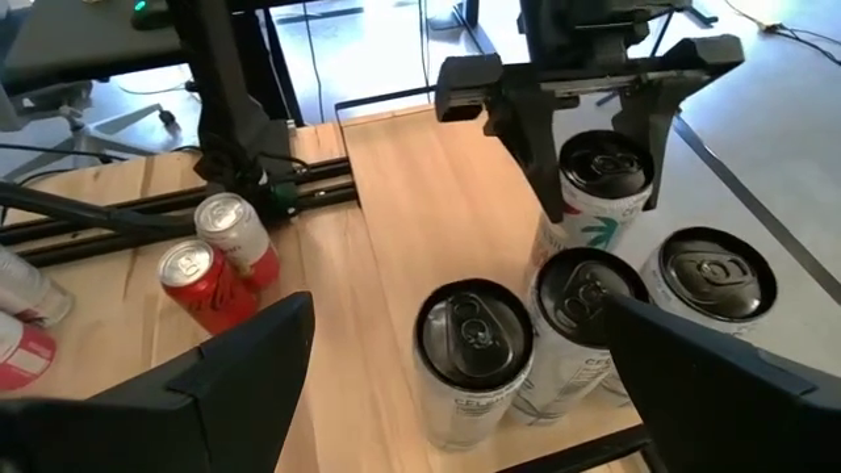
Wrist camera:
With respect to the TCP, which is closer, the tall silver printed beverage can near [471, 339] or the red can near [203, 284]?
the tall silver printed beverage can
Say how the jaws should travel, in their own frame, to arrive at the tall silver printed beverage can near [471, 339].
right: 0.8 cm; down: 5.5 cm; forward: 6.6 cm
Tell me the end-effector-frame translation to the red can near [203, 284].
left: 23.8 cm; down: 13.9 cm; forward: 28.3 cm
